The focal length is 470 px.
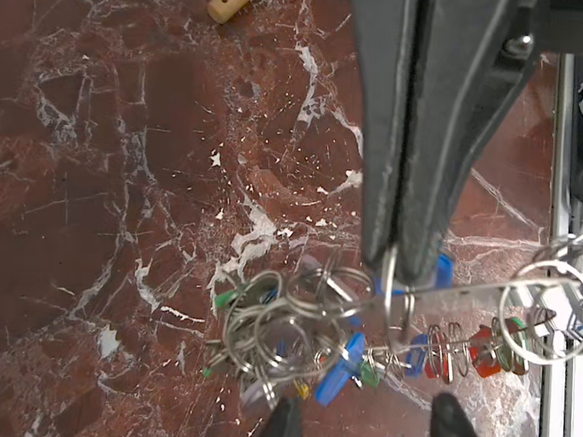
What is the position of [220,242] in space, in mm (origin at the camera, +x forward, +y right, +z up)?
(418, -56, -16)

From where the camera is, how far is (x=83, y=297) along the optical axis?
41.1 centimetres

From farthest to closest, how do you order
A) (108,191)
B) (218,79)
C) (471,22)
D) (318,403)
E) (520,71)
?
(218,79) → (108,191) → (318,403) → (520,71) → (471,22)

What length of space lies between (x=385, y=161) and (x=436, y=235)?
0.019m

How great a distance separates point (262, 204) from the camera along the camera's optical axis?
1.394 ft

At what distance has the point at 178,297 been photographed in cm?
40.6

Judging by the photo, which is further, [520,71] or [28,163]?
[28,163]

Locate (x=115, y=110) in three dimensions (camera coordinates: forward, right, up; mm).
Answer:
(460, -158, 96)

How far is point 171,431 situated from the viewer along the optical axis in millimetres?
379

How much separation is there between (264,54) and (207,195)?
0.149m

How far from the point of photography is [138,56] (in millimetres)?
477

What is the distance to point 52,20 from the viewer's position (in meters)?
0.494

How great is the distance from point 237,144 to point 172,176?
62mm

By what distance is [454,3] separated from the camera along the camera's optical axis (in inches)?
3.23

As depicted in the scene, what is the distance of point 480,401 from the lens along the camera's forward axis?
0.368 m

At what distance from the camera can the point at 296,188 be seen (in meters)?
0.428

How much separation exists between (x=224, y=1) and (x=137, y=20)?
0.297ft

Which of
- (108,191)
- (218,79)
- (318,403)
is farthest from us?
(218,79)

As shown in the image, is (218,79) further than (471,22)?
Yes

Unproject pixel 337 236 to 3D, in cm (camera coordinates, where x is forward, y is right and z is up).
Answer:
(41.3, 4.3, -1.3)

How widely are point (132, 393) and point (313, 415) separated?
13.3 cm

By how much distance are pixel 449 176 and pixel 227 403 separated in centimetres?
32.7

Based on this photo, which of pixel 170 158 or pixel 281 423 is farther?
pixel 170 158
